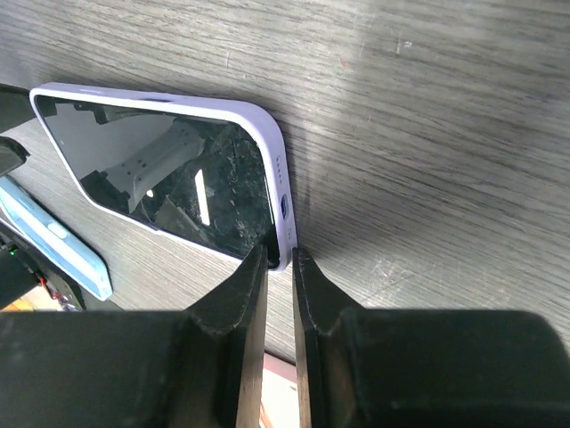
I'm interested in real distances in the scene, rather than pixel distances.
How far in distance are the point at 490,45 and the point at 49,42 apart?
18.8 cm

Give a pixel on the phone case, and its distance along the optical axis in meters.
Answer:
(278, 183), 0.121 meters

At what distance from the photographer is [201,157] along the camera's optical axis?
0.440 ft

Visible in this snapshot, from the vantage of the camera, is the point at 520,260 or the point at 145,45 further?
the point at 145,45

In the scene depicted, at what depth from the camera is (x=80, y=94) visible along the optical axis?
0.152 metres

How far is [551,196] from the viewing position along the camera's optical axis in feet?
0.281

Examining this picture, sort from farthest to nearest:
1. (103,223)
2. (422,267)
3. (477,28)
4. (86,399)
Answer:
1. (103,223)
2. (422,267)
3. (477,28)
4. (86,399)

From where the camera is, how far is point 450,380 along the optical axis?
3.0 centimetres

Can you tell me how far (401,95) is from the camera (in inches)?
3.62

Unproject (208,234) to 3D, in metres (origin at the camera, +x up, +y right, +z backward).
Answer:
(-0.010, -0.036, -0.163)

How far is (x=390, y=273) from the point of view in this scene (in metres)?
0.130

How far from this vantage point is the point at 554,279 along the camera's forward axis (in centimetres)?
9.7

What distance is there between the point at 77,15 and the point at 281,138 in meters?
0.107

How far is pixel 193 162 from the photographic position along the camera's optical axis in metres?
0.139

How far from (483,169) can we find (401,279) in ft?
0.173

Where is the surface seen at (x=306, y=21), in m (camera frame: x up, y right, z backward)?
(0.052, 0.006, -0.094)

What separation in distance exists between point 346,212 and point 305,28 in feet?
0.199

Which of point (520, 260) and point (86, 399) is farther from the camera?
point (520, 260)
